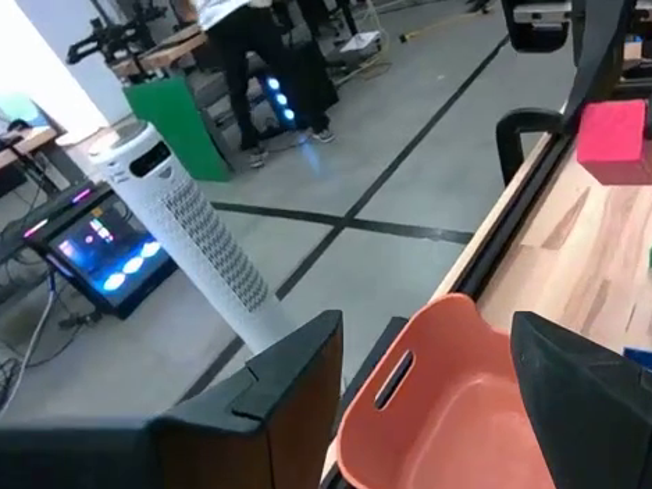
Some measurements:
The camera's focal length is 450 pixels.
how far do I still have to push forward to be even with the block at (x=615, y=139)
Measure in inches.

about 5.1 inches

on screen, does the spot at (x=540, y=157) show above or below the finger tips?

above

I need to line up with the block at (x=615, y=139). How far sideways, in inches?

right by 3.9 inches

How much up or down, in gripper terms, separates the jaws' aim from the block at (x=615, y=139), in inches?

up by 1.3 inches

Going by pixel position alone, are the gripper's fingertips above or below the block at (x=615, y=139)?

below

